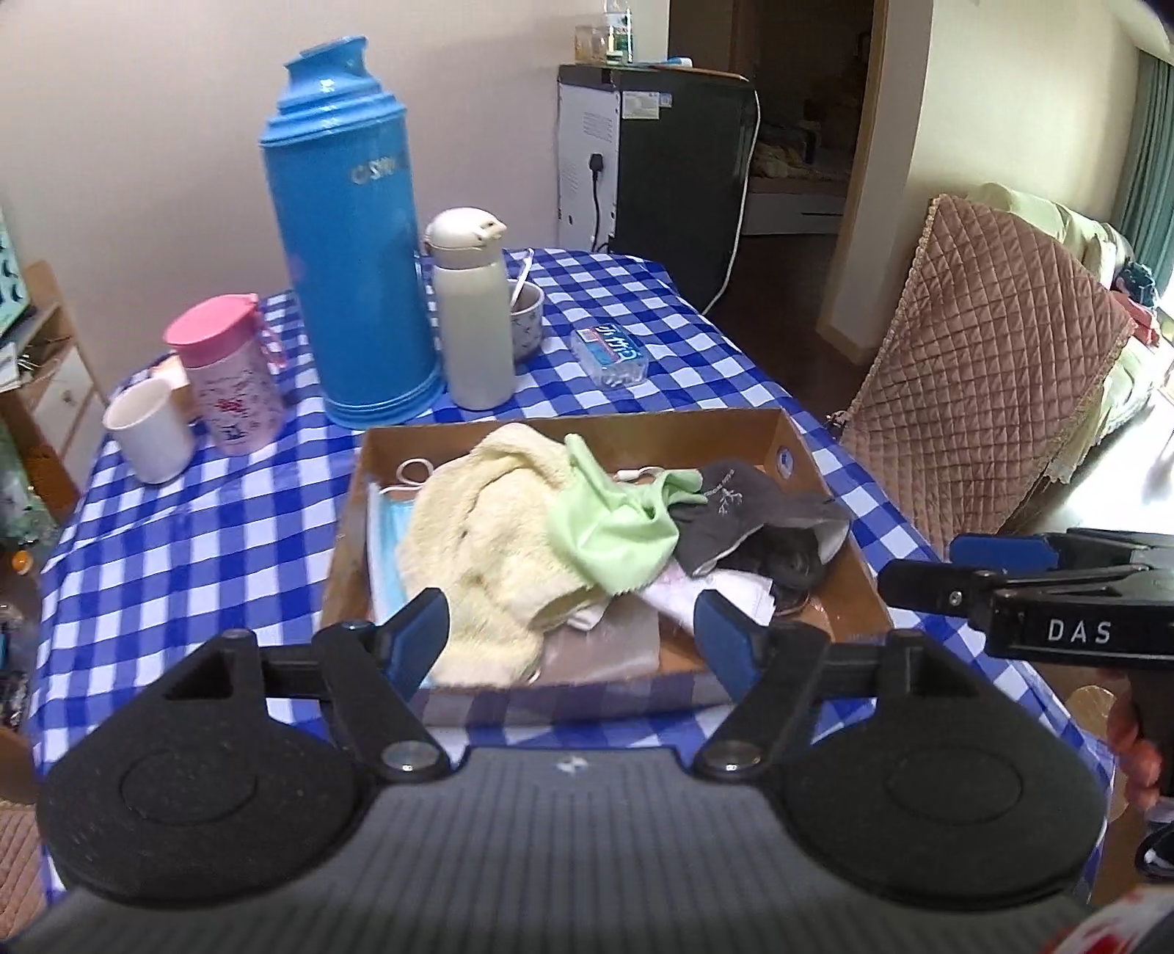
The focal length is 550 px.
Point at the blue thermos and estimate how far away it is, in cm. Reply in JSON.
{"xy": [344, 243], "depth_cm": 38.9}
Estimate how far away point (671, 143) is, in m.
0.86
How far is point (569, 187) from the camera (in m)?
1.08
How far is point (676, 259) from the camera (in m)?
1.01
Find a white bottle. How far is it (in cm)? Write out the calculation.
Position in the image: (473, 315)
Edges: (437, 312), (510, 307)
Size in pixels = √((510 - 437)² + (312 - 307)²) = 73 px
Actual size ≈ 6.5 cm
Distance = focal length × actual size / size in pixels = 550 × 6.5 / 73 = 49.0 cm
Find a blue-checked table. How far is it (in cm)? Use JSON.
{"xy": [191, 543], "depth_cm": 39.3}
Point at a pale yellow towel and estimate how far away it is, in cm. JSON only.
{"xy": [478, 543], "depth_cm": 33.1}
